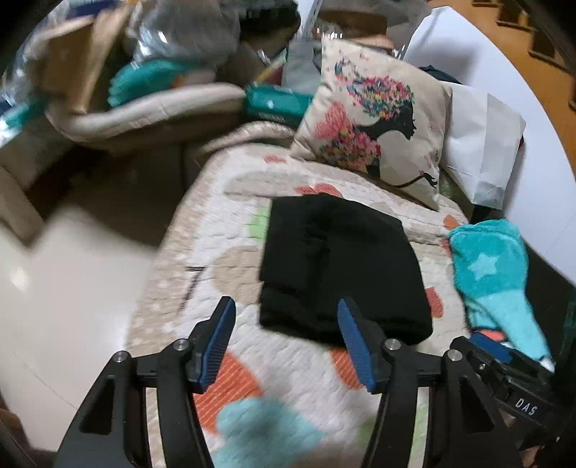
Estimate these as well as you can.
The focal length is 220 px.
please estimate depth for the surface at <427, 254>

0.353 meters.

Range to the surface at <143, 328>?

0.199 meters.

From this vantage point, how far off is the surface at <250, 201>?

0.326 meters.

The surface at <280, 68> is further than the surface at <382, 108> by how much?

0.233 meters.

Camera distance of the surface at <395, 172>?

0.417 meters.

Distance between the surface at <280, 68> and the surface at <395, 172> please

0.563 meters.

